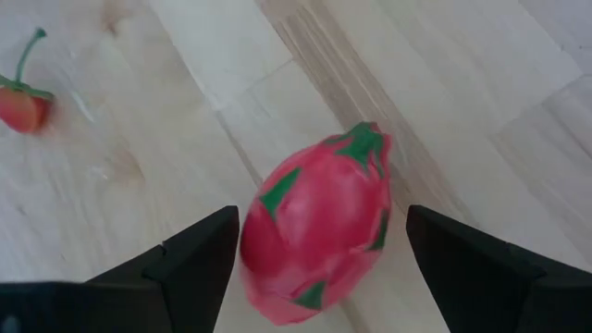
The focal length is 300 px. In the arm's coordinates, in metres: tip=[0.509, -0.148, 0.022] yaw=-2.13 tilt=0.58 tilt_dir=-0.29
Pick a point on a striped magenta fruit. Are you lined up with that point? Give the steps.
Striped magenta fruit: at (313, 236)
Where the gripper would land: (326, 221)
Offset right in the picture ~ -0.002 m
Offset up in the picture ~ -0.005 m
Picture right, in the arm's axes = (cos(yaw), sin(yaw)) = (cos(-2.13), sin(-2.13)) = (-0.531, -0.848)
Picture up, in the arm's axes = (-sin(yaw), cos(yaw)) = (0.848, -0.531)
Move = offset right * picture right + offset up * picture up = -0.002 * (-0.531, -0.848) + (-0.005) * (0.848, -0.531) = (-0.003, 0.004) m
Goal = tip + move = (0.509, -0.148) + (-0.003, 0.004) = (0.506, -0.144) m
Distance to move = sqrt((-0.003)**2 + 0.004**2) = 0.005 m
Lined up (within 0.02 m)? 0.005 < 0.02, so yes
